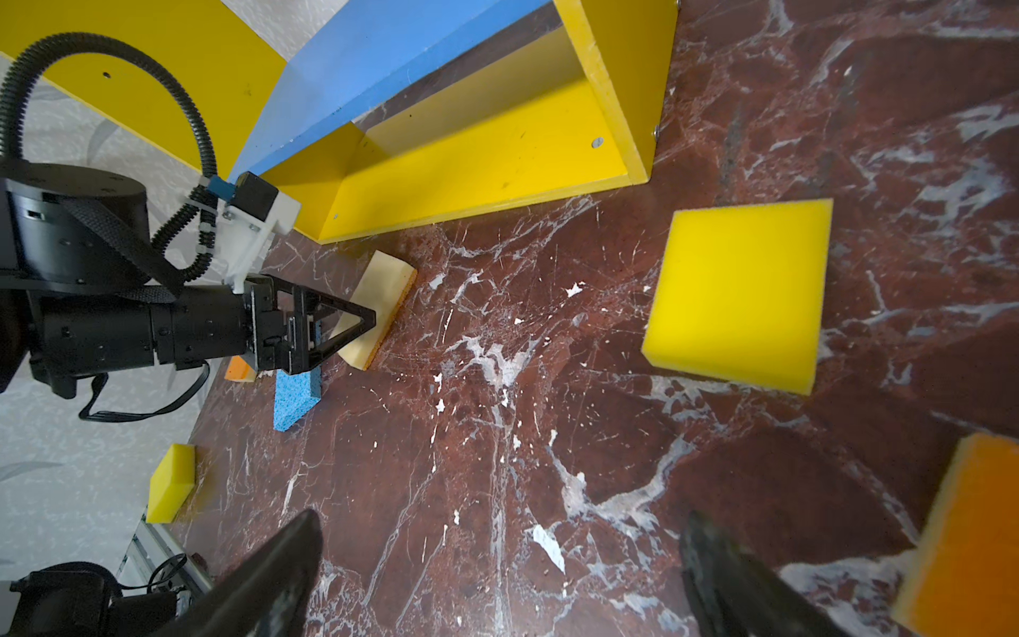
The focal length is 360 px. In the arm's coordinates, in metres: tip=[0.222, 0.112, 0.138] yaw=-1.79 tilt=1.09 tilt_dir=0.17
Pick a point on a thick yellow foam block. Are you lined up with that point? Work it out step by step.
Thick yellow foam block: at (734, 326)
Going straight down, the gripper lands at: (640, 524)
Error right in the picture ~ 0.067 m
Error up in the picture ~ 0.080 m
Picture right, in the arm's axes = (cos(yaw), sin(yaw)) = (cos(-1.79), sin(-1.79)) = (-0.217, -0.976)
Picture up, in the arm's axes = (-sin(yaw), cos(yaw)) = (0.976, -0.217)
Move = error right * picture right + error up * picture up = 0.067 * (-0.217, -0.976) + 0.080 * (0.976, -0.217) = (0.064, -0.083) m
Goal = tip + move = (0.222, 0.112) + (0.064, -0.083) = (0.286, 0.029) m
Distance to move = sqrt(0.064**2 + (-0.083)**2) = 0.105 m
Lined up (within 0.02 m)? 0.105 >= 0.02, so no
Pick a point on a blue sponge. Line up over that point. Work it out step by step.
Blue sponge: at (299, 390)
Going straight down, the gripper lands at: (640, 524)
Error right in the picture ~ -0.369 m
Error up in the picture ~ 0.135 m
Picture right, in the arm's axes = (cos(yaw), sin(yaw)) = (cos(-1.79), sin(-1.79)) = (-0.217, -0.976)
Picture up, in the arm's axes = (-sin(yaw), cos(yaw)) = (0.976, -0.217)
Move = error right * picture right + error up * picture up = -0.369 * (-0.217, -0.976) + 0.135 * (0.976, -0.217) = (0.212, 0.331) m
Goal = tip + move = (0.222, 0.112) + (0.212, 0.331) = (0.434, 0.443) m
Distance to move = sqrt(0.212**2 + 0.331**2) = 0.393 m
Lined up to begin with (within 0.02 m)? 0.393 >= 0.02, so no
